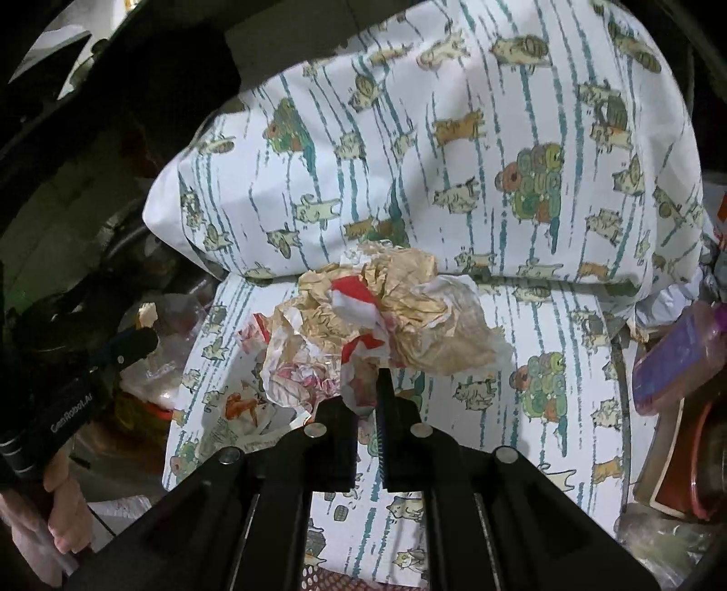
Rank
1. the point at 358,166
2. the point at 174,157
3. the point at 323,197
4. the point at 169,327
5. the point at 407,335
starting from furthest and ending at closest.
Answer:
the point at 169,327 > the point at 174,157 > the point at 323,197 > the point at 358,166 > the point at 407,335

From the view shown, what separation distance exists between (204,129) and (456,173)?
1.212 feet

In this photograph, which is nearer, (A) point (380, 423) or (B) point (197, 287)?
(A) point (380, 423)

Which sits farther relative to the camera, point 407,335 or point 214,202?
point 214,202

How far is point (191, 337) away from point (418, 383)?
1.451 ft

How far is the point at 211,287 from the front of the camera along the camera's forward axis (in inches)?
21.47

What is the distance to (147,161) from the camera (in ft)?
1.616

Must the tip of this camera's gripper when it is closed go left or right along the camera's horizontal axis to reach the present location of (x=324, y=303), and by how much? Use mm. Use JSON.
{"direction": "left", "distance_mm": 19}

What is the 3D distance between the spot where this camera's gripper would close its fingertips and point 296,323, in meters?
0.044

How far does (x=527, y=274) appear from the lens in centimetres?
26.0

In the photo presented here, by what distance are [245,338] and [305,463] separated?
258 mm

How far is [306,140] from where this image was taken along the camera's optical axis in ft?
0.926

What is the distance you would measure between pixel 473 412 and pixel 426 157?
22.8 centimetres

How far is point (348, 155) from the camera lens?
0.269 metres

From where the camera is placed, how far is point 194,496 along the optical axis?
0.159 feet

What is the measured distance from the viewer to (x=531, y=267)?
250mm

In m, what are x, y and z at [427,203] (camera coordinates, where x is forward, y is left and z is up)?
(0.232, -0.058, 0.088)

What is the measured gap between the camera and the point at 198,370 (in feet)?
1.127

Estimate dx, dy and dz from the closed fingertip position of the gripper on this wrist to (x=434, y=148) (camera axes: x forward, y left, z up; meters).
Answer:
(0.050, -0.052, 0.151)

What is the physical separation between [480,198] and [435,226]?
0.177 ft

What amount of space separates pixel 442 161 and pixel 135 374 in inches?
21.99

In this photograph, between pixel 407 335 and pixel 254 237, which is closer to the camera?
pixel 407 335

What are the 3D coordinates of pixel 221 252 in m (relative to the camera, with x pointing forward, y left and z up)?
(0.344, 0.193, 0.070)

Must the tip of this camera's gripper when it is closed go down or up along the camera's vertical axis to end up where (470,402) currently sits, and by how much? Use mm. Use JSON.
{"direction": "down", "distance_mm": 59}

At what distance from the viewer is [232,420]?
27.5 cm

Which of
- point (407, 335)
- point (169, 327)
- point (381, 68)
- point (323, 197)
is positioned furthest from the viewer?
point (169, 327)

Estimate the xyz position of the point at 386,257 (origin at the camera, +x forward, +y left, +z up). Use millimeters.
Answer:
(136, -12, 22)
